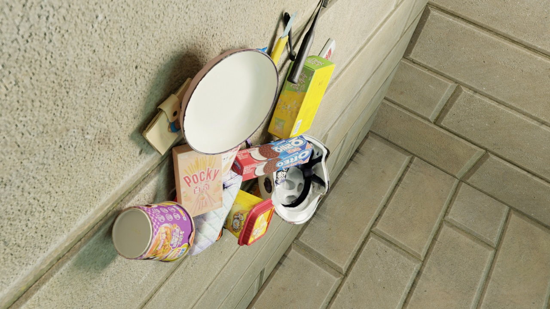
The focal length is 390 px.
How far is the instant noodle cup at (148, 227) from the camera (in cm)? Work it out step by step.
Endpoints: (111, 231), (195, 231)
Real size ≈ 14.1 cm
Size in pixels = 195 - 111 = 84 px
Distance = focal length · real size / size in pixels = 390 · 14.1 / 84 = 65.5 cm
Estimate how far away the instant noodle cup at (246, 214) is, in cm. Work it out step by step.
Endpoints: (256, 196), (239, 245)
Real size ≈ 13.2 cm
Size in pixels = √((256 - 239)² + (245 - 196)²) = 52 px
Distance = focal length · real size / size in pixels = 390 · 13.2 / 52 = 99.0 cm
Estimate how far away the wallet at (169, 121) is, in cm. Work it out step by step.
Endpoints: (191, 79), (151, 146)
Real size ≈ 12.1 cm
Size in pixels = √((191 - 151)² + (146 - 79)²) = 78 px
Distance = focal length · real size / size in pixels = 390 · 12.1 / 78 = 60.5 cm
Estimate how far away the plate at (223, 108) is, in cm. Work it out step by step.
Endpoints: (228, 50), (228, 151)
Real size ≈ 16.4 cm
Size in pixels = 151 - 50 = 101 px
Distance = focal length · real size / size in pixels = 390 · 16.4 / 101 = 63.3 cm
